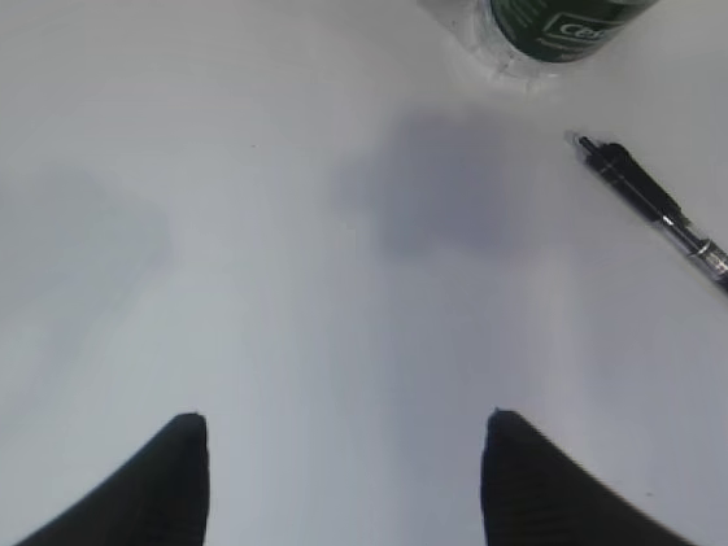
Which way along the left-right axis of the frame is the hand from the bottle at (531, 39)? left
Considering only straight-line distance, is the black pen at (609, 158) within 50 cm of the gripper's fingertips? yes
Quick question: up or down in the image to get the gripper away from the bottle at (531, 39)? down
